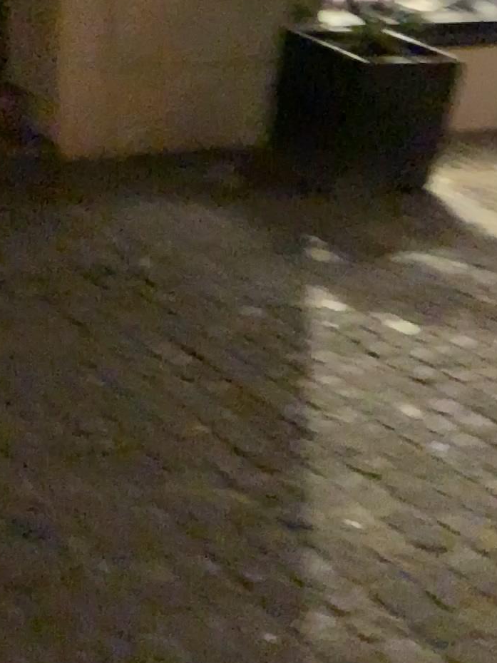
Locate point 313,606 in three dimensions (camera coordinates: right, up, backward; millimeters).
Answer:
(123, -524, -2166)

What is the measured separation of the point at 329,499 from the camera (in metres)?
2.57

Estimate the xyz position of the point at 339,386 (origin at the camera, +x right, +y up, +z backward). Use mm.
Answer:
(254, -155, -3179)

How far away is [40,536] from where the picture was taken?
7.59 ft

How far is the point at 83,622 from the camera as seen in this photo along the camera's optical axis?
81.0 inches

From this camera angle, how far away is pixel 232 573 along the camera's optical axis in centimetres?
225

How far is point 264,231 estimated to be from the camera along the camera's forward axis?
4539 millimetres

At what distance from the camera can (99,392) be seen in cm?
299

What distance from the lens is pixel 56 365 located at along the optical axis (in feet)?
10.3

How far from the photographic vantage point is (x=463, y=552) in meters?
2.40

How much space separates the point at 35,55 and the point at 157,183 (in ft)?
2.54

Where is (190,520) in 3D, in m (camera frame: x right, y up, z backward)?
(-0.12, -0.40, -2.43)

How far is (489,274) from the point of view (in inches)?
170
